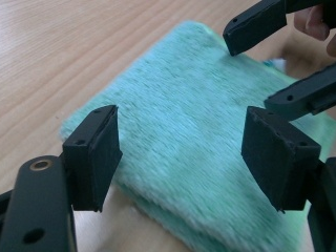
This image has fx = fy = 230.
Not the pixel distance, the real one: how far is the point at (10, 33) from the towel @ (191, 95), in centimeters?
14.3 centimeters

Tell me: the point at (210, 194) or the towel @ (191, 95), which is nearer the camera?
the point at (210, 194)

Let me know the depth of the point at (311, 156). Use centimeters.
6.8 centimeters

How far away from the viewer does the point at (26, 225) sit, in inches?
1.9 inches

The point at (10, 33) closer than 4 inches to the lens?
no

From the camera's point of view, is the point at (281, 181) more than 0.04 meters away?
yes

